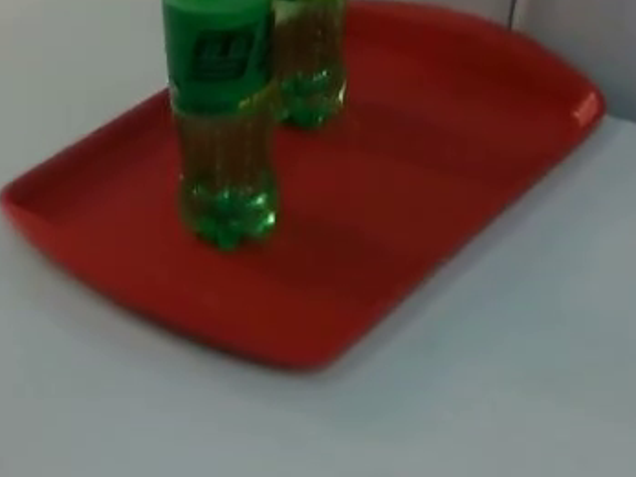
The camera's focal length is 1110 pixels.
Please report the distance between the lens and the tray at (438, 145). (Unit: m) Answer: 0.771
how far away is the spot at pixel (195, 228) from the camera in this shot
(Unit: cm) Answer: 68.5
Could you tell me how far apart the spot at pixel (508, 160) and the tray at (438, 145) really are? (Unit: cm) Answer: 4.7
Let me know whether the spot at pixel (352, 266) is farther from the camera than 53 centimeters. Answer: Yes
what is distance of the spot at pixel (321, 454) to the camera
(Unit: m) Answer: 0.548
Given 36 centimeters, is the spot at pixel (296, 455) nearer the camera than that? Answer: No
